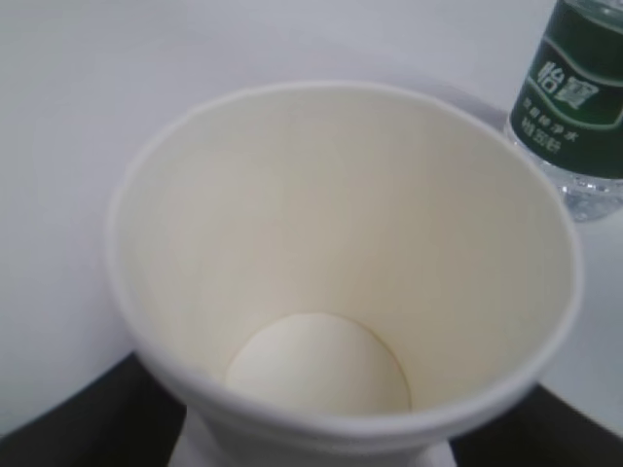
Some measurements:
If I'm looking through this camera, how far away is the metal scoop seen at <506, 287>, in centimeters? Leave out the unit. No metal scoop visible
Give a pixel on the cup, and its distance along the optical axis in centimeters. <341, 271>, 14.1 cm
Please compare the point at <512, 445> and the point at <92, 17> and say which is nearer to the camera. point at <512, 445>
